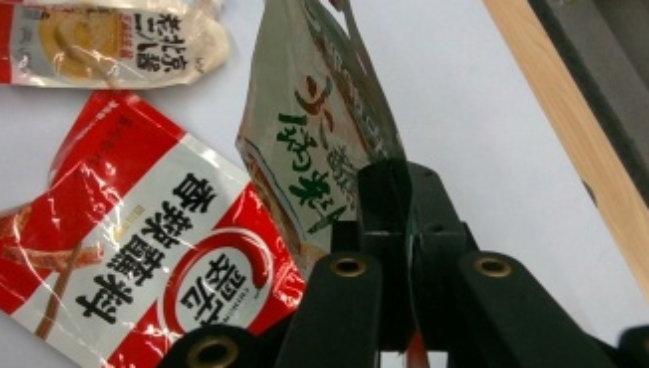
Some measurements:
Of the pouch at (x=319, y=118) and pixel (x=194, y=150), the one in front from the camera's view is the pouch at (x=319, y=118).
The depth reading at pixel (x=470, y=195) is 37 centimeters.
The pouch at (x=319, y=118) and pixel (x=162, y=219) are 21 centimeters apart.
